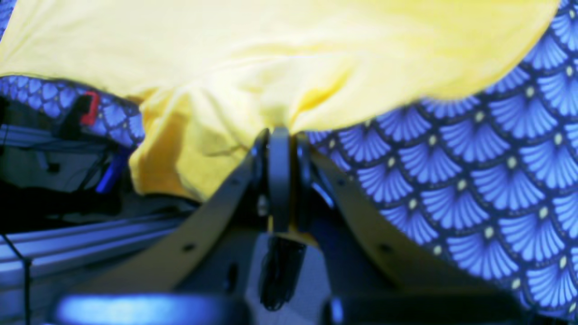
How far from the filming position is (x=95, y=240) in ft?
0.747

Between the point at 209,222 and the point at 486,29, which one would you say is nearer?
the point at 209,222

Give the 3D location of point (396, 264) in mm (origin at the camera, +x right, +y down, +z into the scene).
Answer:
(23, 22, 52)

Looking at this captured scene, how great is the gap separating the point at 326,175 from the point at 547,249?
0.446 ft

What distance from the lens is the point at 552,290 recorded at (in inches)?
4.93

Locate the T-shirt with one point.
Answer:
(271, 54)

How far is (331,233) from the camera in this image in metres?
0.079

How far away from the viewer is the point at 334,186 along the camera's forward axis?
0.081m

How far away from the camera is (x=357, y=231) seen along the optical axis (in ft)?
0.206

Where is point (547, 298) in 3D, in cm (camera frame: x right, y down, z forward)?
(13.4, 7.0, 12.6)

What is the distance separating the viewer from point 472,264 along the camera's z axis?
0.138 m

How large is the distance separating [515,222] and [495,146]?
43mm

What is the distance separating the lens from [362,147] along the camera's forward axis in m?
0.164

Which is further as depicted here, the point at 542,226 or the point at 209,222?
the point at 542,226

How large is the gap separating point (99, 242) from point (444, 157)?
29.1 cm

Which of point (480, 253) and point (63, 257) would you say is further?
point (63, 257)

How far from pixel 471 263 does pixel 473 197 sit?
0.121 feet

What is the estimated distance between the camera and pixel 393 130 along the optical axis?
0.158 meters
